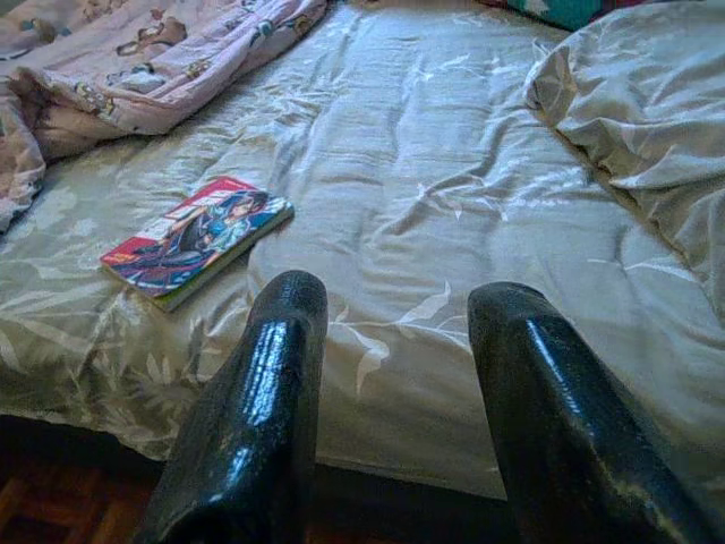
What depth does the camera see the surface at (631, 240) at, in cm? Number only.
49
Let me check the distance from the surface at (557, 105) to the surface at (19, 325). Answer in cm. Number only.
74
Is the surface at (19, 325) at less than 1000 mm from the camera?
yes
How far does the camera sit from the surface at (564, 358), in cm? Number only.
7
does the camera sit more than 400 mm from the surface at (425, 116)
yes
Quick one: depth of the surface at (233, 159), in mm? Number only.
699
